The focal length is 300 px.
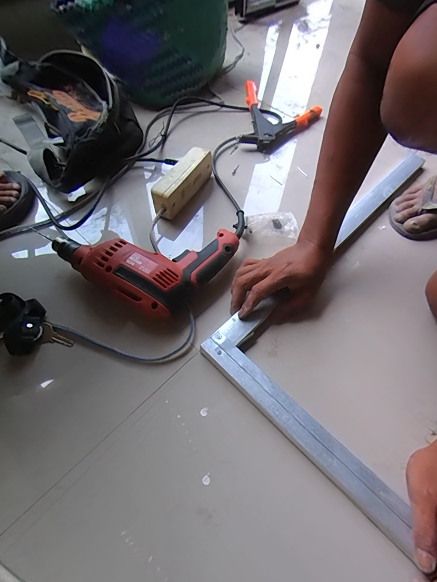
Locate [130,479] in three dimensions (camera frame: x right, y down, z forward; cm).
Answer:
(-9.8, 21.0, 33.0)

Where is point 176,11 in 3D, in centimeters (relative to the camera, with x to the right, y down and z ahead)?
(-9.8, -65.3, 68.9)

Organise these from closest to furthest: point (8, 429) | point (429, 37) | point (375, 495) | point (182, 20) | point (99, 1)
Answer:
point (429, 37) → point (375, 495) → point (8, 429) → point (99, 1) → point (182, 20)

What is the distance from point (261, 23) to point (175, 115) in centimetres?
82.1

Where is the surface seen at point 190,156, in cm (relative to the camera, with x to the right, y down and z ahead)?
(-5.2, -25.0, 54.9)

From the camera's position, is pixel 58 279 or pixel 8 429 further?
pixel 58 279

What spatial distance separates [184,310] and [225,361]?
3.63 inches

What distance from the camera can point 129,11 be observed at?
63.4 cm

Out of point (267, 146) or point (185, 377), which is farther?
point (267, 146)

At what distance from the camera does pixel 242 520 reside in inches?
12.79

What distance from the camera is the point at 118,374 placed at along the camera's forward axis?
387 mm

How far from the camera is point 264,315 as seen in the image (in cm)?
43.1

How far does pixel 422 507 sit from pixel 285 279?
0.276 m

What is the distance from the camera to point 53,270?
58.3 centimetres

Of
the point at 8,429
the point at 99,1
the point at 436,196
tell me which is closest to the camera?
the point at 8,429

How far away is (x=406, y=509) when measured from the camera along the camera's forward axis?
305 millimetres

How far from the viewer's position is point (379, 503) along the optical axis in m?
0.307

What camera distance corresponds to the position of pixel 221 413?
0.371m

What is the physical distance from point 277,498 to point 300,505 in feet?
0.086

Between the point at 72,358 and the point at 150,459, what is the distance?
17.0cm

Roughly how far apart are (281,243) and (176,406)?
1.080 ft

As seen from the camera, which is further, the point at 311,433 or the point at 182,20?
the point at 182,20

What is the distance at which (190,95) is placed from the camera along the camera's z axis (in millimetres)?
762
